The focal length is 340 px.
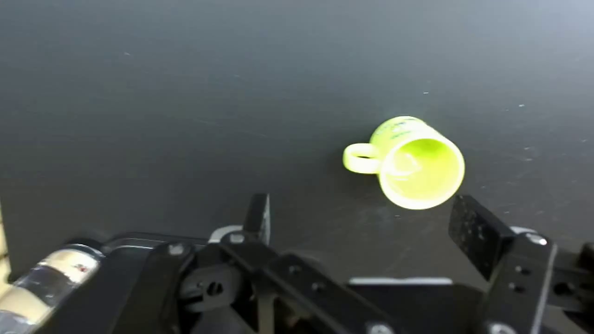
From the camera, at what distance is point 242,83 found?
0.427 meters

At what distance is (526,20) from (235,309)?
1.458 feet

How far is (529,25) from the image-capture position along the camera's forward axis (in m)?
0.387

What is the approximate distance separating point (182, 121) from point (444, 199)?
0.340m

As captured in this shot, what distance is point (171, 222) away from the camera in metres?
0.507

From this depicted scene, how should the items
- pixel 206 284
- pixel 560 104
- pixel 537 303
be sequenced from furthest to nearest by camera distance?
pixel 560 104, pixel 206 284, pixel 537 303

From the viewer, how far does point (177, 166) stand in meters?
0.472

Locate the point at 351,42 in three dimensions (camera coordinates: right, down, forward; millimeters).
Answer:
(62, -149, 403)

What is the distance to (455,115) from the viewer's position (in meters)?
0.429

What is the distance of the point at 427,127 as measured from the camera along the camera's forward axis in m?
0.393

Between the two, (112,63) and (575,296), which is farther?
(112,63)

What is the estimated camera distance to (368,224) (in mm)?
494

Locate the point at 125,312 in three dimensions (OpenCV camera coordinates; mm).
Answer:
(-42, 35, 83)

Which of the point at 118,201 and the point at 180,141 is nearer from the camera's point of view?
the point at 180,141

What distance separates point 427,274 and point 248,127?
0.348 metres

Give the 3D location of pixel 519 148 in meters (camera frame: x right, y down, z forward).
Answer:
(0.286, -0.026, 0.441)

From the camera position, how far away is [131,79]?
1.412 ft

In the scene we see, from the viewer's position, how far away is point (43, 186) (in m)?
0.493

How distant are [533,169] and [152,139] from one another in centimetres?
50.9

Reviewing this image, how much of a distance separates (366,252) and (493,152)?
8.73 inches

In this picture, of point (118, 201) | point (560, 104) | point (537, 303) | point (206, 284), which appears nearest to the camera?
point (537, 303)

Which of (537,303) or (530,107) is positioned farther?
(530,107)

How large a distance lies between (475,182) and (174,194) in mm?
420
